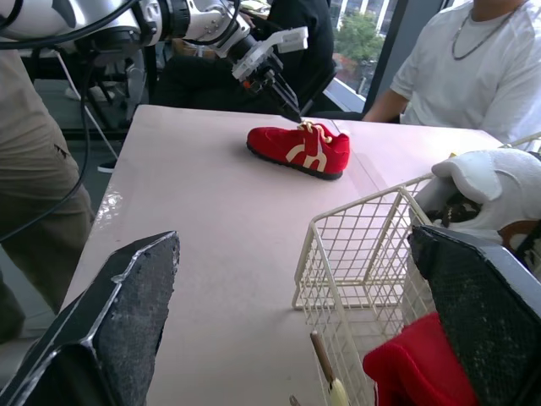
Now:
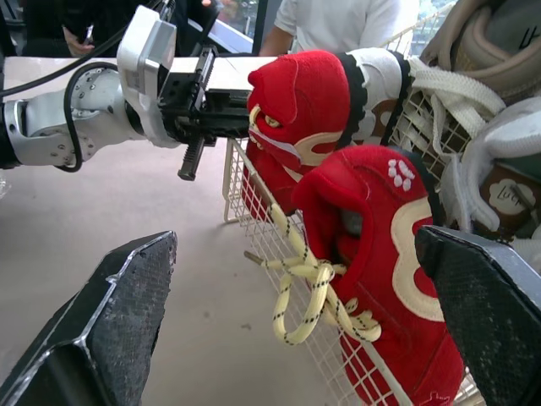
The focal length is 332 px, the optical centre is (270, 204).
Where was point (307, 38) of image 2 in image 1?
[423, 104]
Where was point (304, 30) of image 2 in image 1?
[421, 95]
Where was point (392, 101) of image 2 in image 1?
[532, 222]
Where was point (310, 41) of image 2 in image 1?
[426, 107]
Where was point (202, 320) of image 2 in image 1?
out of view
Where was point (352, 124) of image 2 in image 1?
hidden
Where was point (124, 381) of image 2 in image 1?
on the gripper
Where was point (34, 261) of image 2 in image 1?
hidden
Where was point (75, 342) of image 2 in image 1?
on the gripper
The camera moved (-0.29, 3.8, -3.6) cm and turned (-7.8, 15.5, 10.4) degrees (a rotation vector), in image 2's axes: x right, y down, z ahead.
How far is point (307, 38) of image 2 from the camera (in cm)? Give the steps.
Match in image 1: (423, 104)
Lens distortion: small
With the camera's turn undone = (423, 104) rotated by (7.8, -15.5, -10.4) degrees = (306, 44)
Disparity in y = 44 - 38 = 6 px, too small to triangulate
Depth ≈ 106.0 cm
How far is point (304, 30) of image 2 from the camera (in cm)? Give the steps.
Match in image 1: (421, 95)
Lens distortion: small
With the camera's turn undone = (421, 95) rotated by (7.8, -15.5, -10.4) degrees = (303, 35)
Disparity in y = 35 - 30 = 5 px, too small to triangulate
Depth ≈ 105.9 cm
